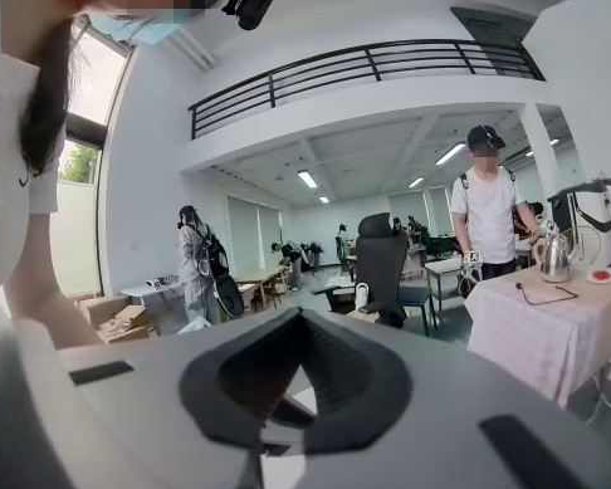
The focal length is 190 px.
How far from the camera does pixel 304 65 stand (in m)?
2.05

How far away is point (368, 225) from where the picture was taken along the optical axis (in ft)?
4.55

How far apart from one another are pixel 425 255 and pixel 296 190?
3618 millimetres

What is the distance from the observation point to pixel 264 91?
2.25 meters

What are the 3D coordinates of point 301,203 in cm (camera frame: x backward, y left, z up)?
(-490.9, 12.0, 109.1)

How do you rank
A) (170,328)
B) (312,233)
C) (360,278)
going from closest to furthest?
(360,278), (170,328), (312,233)

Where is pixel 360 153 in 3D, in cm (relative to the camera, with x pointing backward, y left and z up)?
(-315.8, -101.3, 165.2)

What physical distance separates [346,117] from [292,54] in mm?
1626

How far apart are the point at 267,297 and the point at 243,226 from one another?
167.8cm

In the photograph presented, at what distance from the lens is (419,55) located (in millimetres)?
1642

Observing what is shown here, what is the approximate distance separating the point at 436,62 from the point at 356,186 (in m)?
3.04

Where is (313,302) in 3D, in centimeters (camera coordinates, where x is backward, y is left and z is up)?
(-323.1, -13.7, -99.5)

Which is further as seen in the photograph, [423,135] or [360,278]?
[423,135]

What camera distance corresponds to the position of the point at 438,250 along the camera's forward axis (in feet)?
12.60

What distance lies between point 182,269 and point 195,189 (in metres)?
1.69

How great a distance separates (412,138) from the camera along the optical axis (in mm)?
2616

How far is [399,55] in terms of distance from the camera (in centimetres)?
171.5

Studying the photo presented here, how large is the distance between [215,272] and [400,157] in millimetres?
3821

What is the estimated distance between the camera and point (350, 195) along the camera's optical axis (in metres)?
4.41

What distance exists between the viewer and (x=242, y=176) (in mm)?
3792

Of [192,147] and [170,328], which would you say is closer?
[170,328]

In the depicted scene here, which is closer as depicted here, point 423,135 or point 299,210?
point 423,135

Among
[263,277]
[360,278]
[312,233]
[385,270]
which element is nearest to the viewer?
[385,270]
